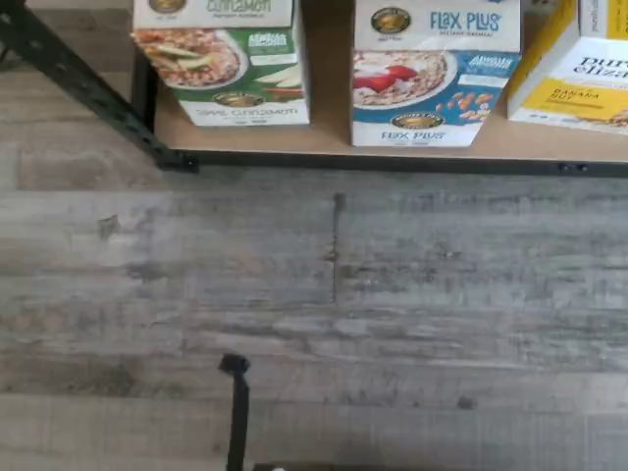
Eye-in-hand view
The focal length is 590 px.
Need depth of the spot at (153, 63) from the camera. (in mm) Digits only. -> 498
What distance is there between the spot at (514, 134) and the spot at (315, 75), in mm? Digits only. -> 224
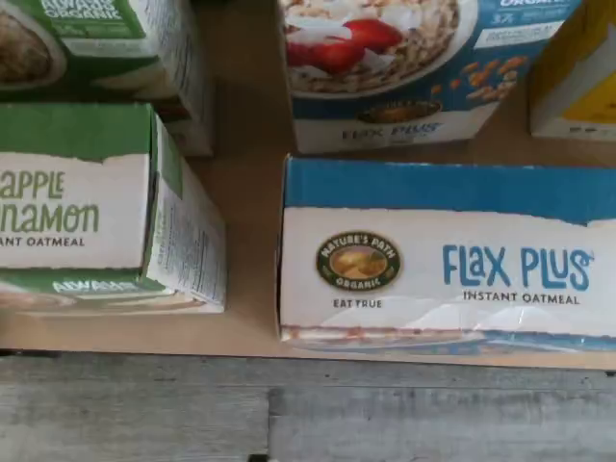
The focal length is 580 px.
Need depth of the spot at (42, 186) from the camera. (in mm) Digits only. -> 206
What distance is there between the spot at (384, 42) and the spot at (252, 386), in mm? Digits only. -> 306
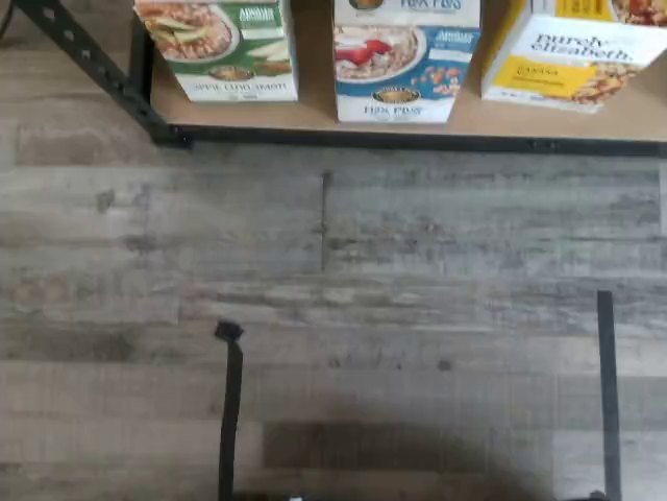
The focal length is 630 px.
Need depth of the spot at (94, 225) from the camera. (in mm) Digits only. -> 807
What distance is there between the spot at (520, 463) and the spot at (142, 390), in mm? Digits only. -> 472
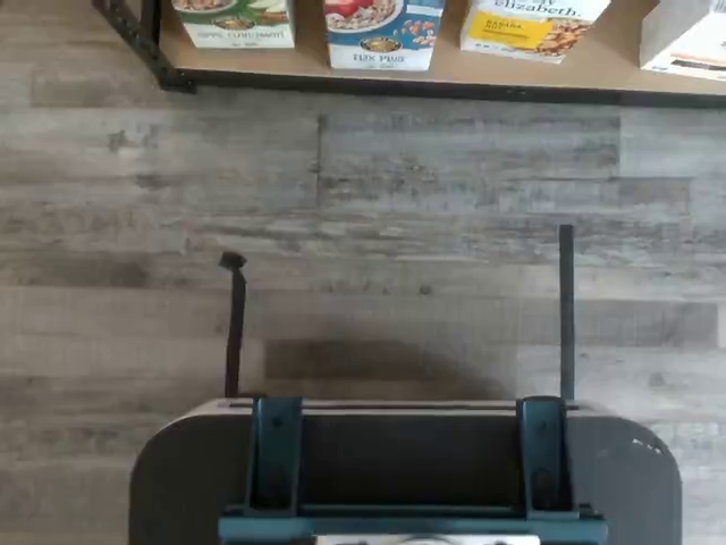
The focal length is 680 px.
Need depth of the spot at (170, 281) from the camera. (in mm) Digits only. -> 954
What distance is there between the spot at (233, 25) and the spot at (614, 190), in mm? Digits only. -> 552
